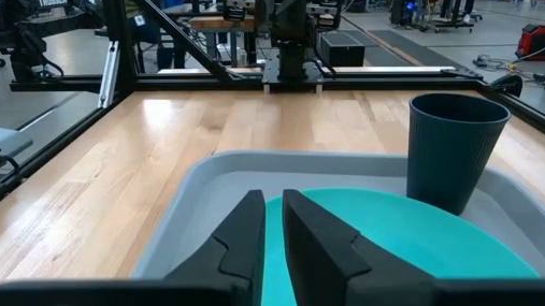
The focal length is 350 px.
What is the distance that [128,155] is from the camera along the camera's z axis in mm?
479

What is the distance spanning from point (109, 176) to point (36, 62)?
1.598 ft

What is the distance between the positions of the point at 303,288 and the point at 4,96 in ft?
11.77

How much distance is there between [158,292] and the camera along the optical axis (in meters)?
0.03

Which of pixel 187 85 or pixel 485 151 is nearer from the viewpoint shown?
pixel 485 151

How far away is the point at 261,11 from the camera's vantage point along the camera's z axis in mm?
530

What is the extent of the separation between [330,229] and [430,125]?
274 millimetres

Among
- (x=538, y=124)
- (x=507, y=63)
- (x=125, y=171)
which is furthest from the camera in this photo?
(x=507, y=63)

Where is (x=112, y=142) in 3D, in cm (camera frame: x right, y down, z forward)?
(-24.3, -1.6, 51.4)

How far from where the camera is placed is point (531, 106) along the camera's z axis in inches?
23.43

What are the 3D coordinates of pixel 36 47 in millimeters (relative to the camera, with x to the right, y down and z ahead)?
(-513, -229, 714)

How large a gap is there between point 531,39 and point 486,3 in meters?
1.88

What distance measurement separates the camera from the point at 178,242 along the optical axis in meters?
0.32

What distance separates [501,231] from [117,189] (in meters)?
0.40

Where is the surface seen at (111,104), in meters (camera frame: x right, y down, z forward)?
(-0.312, -0.093, 0.653)

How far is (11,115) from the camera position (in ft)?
8.00

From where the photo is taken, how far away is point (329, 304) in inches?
2.86

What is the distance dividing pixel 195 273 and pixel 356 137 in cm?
49.2

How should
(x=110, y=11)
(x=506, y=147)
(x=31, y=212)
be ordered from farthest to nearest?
1. (x=110, y=11)
2. (x=506, y=147)
3. (x=31, y=212)

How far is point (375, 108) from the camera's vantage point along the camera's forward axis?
63.2 cm

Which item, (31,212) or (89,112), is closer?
(31,212)

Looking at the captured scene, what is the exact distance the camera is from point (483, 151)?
0.32m
